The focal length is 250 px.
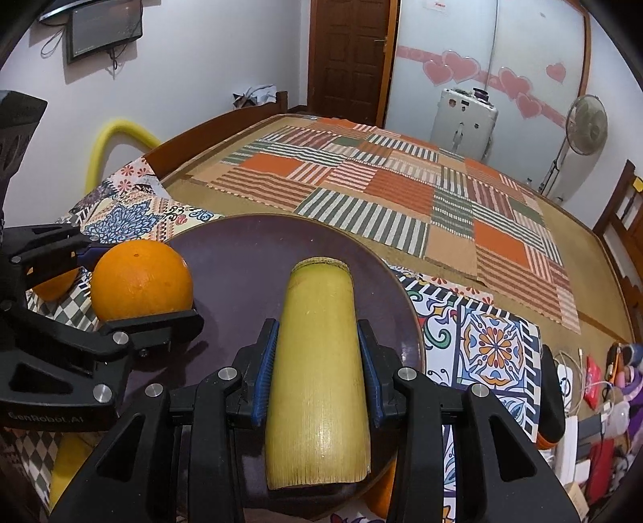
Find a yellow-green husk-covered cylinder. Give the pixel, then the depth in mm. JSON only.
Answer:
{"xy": [318, 382], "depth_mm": 76}

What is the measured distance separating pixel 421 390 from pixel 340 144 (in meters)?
0.89

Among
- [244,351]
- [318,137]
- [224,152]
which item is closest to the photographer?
[244,351]

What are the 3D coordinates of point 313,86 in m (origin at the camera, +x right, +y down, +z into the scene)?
(-0.008, -1.902, 2.114)

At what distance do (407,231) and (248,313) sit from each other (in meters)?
0.45

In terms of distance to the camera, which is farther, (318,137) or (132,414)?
(318,137)

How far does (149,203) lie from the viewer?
0.24 metres

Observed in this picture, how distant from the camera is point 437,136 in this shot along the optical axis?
1.25 m

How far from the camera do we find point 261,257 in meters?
0.17

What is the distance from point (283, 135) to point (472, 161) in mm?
823

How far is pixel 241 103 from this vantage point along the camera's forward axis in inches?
56.93

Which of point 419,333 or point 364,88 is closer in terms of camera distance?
point 419,333

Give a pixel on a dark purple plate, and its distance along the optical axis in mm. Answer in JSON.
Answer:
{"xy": [241, 261], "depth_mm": 167}

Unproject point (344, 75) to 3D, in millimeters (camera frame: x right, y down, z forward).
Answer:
(303, -1896, 1916)

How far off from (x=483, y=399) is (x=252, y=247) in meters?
0.16

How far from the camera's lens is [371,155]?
0.76m

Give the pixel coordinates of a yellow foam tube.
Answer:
(115, 128)

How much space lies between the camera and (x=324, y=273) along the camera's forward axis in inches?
4.79

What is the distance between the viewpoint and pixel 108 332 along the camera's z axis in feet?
0.23

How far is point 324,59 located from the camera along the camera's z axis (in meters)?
1.85
